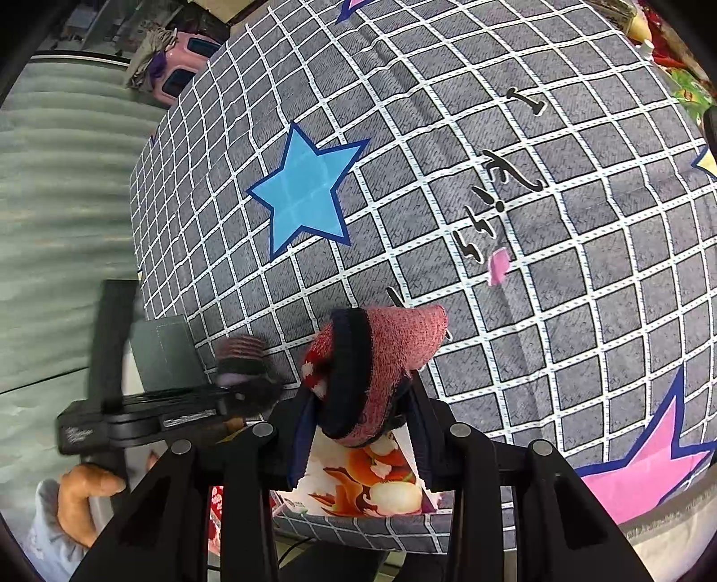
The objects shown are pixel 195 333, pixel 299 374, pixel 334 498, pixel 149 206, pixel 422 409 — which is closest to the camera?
pixel 422 409

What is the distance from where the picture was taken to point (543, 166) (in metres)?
0.141

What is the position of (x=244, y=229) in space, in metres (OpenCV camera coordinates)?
(-0.117, -0.064, 0.265)

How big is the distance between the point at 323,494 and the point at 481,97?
32.1 centimetres

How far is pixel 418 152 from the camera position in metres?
0.179

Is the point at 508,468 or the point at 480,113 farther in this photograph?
the point at 480,113

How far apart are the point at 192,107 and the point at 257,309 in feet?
1.141

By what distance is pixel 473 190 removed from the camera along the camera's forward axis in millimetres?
166

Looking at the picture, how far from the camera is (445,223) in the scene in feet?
0.577

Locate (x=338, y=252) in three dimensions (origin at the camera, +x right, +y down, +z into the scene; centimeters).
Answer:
(-1.6, -3.1, 21.8)

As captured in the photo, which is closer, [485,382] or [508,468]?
[508,468]

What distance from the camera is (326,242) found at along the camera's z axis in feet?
0.730

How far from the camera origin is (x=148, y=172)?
1.251 feet

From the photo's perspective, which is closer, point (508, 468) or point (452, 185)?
point (508, 468)

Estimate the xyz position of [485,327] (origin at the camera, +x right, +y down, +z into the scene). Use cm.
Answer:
(8.5, 2.4, 17.1)

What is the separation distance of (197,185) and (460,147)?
1.028ft

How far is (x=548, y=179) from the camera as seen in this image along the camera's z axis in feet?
0.461

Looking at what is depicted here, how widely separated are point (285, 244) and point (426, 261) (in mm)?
127

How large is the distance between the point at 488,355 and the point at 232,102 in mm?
392

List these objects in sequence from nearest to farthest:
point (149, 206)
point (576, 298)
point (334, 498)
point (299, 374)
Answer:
point (576, 298) < point (334, 498) < point (299, 374) < point (149, 206)

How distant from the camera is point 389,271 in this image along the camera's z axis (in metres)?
0.198

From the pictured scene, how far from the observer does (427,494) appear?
0.138 meters

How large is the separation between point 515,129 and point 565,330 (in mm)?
142
